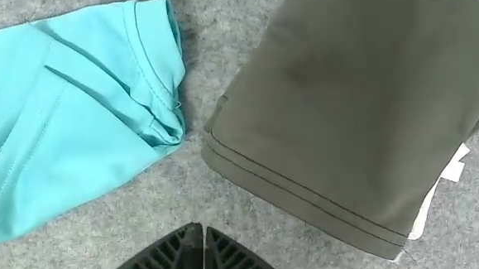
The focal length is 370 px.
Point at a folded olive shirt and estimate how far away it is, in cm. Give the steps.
Location: (353, 99)
Opposite edges: (265, 32), (454, 152)
Apparent span = √((454 - 265)² + (152 - 32)²) = 224 px
Real span ≈ 13.5 cm
Depth = focal length × real span / apparent span = 370 × 13.5 / 224 = 22.3 cm
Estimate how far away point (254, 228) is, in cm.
27.6
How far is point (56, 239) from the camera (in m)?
0.271
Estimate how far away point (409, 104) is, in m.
0.226
